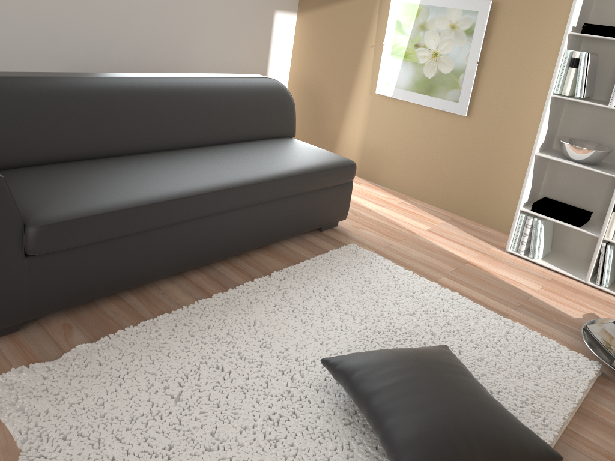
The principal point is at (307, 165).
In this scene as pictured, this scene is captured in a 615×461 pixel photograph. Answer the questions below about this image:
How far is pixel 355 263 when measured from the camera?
2.91 meters

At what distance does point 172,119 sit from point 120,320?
1180 millimetres

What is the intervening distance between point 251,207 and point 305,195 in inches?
16.4

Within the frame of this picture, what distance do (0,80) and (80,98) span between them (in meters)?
0.35

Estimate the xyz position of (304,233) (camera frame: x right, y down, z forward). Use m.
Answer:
(-0.02, 0.43, 3.29)

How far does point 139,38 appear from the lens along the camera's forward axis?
376 cm

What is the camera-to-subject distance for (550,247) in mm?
3470

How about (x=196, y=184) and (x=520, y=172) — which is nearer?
(x=196, y=184)

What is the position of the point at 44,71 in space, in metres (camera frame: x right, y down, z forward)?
(-1.67, -0.60, 3.35)

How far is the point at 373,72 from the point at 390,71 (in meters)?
0.18

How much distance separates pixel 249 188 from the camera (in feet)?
8.69

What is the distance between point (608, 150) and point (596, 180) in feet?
0.77

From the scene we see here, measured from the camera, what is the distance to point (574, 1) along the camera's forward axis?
118 inches

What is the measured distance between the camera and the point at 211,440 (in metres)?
1.62

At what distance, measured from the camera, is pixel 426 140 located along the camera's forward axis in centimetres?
411

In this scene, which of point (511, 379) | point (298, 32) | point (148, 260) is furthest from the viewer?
point (298, 32)

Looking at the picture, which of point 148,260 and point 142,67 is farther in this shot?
point 142,67

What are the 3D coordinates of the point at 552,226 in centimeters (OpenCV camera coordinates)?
(160, 40, 345)

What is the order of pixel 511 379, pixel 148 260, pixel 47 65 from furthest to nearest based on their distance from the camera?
pixel 47 65 > pixel 148 260 > pixel 511 379

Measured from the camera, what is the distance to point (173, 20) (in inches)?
155

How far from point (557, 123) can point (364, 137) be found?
157 cm

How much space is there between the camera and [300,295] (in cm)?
252
